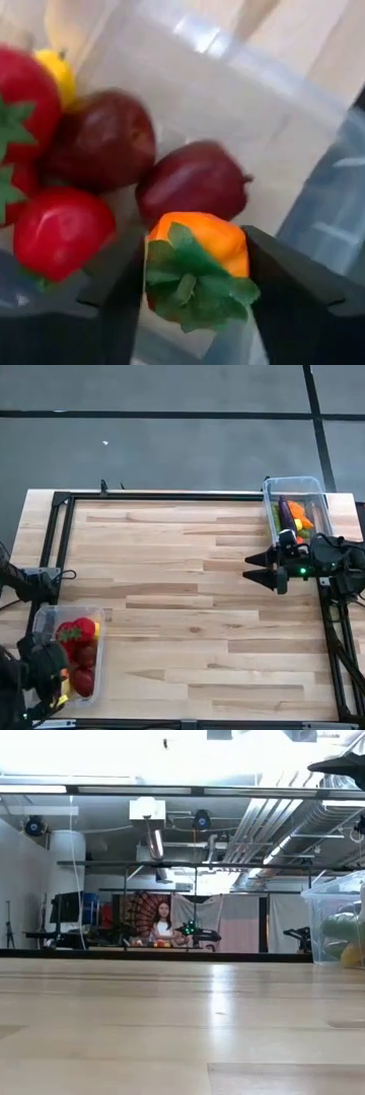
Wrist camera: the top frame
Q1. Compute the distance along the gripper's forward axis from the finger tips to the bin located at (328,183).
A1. 207 millimetres.

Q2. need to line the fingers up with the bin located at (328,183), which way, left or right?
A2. Right.

